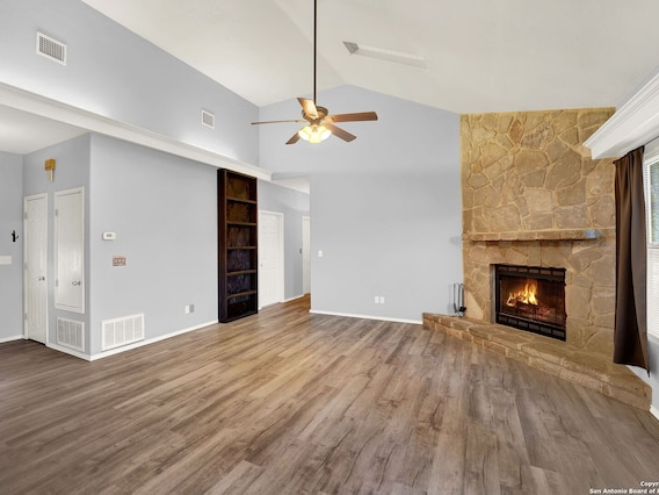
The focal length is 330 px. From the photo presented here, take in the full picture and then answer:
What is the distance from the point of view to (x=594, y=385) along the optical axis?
10.5 ft

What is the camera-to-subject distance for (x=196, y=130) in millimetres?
5364

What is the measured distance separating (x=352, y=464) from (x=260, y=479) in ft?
1.90

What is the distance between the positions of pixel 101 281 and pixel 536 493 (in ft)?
15.2

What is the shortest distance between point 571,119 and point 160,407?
5710 millimetres

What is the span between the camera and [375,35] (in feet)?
12.6

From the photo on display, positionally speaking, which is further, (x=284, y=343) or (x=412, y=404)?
(x=284, y=343)

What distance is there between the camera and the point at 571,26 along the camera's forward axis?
8.72 ft

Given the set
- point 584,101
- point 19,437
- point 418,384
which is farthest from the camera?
point 584,101

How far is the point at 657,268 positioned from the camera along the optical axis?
9.47ft

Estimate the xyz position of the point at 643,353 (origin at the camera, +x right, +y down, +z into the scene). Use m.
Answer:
(2.64, 0.90, 2.87)

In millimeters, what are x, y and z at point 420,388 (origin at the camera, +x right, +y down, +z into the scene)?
(876, 1366, 3216)

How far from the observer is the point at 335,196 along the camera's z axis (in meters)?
6.33

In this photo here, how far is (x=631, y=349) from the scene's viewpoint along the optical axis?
3090 mm

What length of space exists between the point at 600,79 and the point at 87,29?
5615 millimetres

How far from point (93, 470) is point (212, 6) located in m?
4.63

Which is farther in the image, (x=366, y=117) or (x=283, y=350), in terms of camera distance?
(x=283, y=350)

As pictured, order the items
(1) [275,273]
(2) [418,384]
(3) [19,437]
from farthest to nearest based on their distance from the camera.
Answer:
(1) [275,273] > (2) [418,384] > (3) [19,437]

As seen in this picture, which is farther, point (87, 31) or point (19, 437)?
point (87, 31)

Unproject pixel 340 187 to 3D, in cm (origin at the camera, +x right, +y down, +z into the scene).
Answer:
(20, -114, 630)

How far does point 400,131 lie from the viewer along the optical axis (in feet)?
19.2

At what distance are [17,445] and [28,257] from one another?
364 cm

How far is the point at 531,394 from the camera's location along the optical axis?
10.2ft
